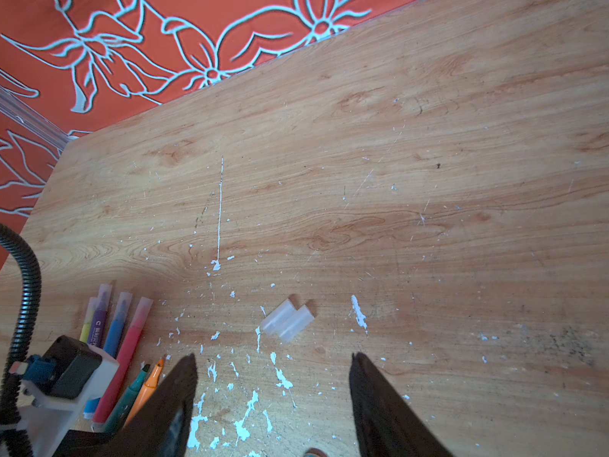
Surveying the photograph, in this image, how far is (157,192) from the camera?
40.7 cm

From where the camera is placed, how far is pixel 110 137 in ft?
1.796

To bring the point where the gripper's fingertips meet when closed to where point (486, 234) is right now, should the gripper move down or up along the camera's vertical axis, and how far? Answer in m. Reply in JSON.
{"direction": "up", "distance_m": 0.044}

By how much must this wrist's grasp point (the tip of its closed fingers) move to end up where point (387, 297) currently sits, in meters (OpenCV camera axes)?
(0.085, 0.009, 0.148)

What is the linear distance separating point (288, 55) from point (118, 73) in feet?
1.229

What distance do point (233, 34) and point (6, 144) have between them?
61.1 cm

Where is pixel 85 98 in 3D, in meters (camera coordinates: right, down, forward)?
(-0.523, -0.290, 0.541)

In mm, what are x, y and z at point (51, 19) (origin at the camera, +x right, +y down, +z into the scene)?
(-464, -360, 406)

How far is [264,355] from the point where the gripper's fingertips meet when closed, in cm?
17.3

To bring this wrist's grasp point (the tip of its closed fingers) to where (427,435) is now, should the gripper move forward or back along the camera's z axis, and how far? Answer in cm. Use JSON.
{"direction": "back", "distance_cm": 3.0}

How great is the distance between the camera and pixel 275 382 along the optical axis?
23.9 cm

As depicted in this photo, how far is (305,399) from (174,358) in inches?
6.13

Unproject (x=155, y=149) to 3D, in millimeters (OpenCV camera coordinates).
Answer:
(-293, -145, 464)

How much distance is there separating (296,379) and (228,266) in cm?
13.9

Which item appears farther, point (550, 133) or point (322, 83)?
point (322, 83)

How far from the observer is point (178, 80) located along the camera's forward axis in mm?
517

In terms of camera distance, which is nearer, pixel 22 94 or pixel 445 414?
pixel 445 414

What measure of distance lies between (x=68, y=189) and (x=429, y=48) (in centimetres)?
72.3

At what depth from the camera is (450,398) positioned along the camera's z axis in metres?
0.204

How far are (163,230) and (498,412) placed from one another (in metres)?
0.402

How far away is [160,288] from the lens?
12.72 inches

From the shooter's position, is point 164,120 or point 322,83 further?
point 164,120

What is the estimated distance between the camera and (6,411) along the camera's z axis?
14.7cm

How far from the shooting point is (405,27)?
14.91 inches

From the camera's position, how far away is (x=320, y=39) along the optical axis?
1.506 ft

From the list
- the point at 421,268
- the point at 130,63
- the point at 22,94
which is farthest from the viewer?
the point at 22,94

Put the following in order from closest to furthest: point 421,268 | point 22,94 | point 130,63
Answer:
point 421,268 < point 130,63 < point 22,94
